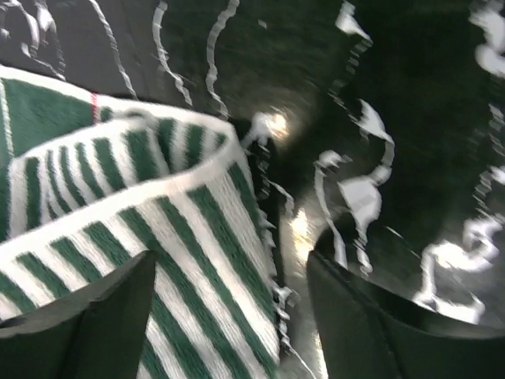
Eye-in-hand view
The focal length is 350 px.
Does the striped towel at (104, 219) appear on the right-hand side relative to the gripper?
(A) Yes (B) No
B
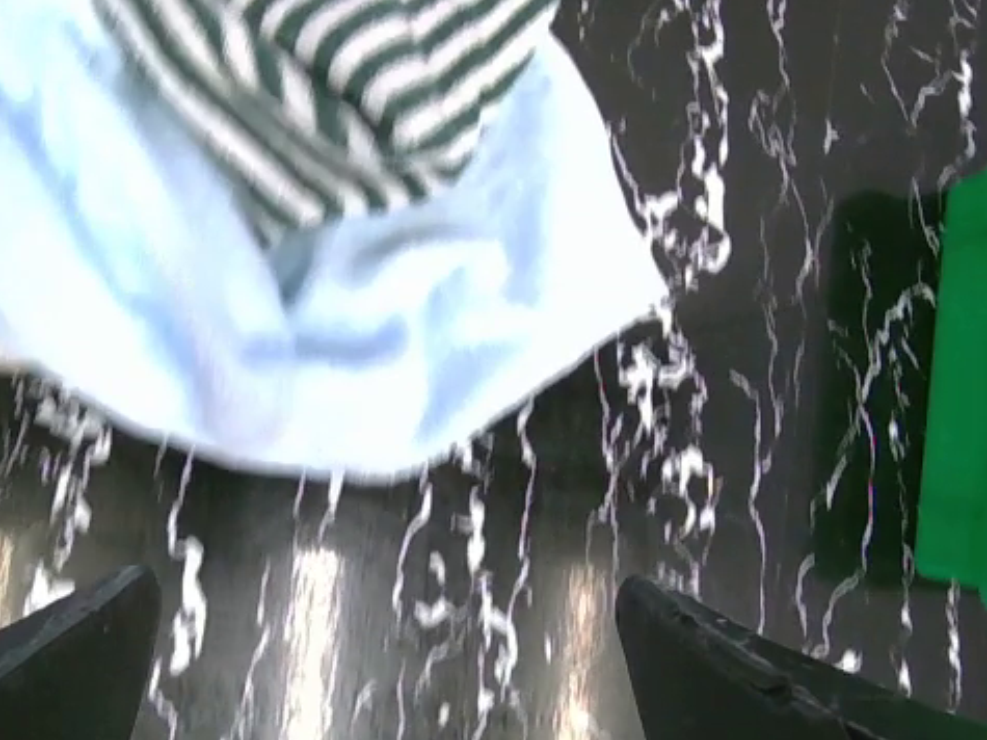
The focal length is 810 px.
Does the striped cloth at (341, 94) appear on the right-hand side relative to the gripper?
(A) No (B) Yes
A
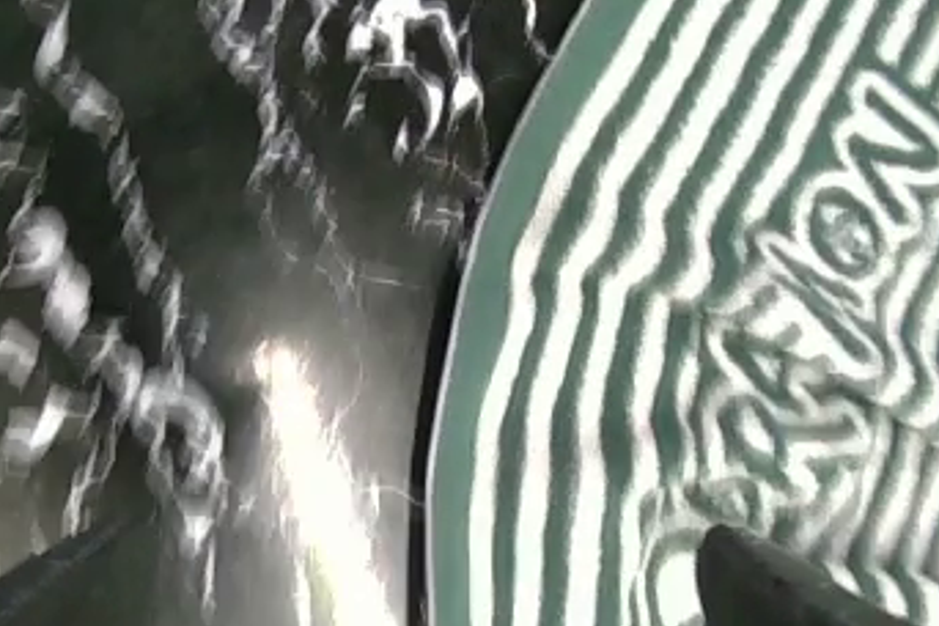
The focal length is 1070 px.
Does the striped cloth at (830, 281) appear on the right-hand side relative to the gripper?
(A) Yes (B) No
A
